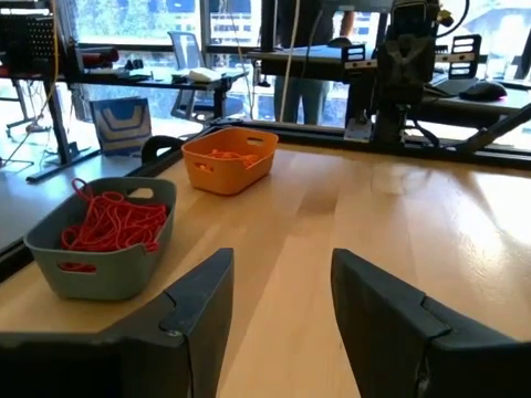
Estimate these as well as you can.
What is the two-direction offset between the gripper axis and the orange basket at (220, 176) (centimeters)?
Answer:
Shift 5 cm left and 8 cm down.
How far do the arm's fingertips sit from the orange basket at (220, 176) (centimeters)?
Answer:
I'd put it at 40 cm.
